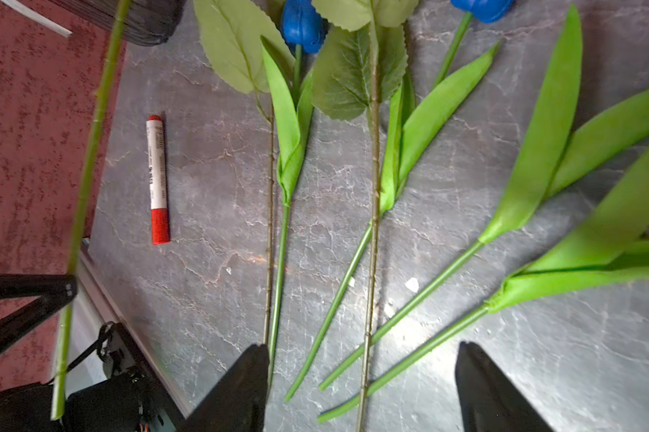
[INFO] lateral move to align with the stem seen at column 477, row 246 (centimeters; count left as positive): -6.5
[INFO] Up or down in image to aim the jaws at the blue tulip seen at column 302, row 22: up
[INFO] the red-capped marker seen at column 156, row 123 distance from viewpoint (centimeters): 37.6
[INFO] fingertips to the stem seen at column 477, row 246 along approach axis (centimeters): 7.9
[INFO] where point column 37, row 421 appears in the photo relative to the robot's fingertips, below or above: below
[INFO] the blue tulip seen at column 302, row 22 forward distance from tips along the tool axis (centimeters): 19.8
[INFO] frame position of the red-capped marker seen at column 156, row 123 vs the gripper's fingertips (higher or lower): higher
